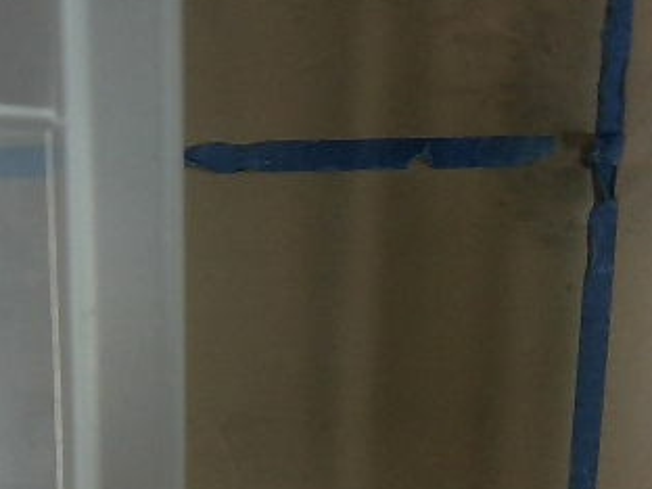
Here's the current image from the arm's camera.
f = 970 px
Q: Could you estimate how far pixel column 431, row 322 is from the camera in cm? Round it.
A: 33 cm
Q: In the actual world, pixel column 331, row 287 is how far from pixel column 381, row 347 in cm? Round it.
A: 3 cm
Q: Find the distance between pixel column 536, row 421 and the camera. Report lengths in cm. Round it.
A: 34 cm
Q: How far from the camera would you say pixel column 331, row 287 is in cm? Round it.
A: 32 cm
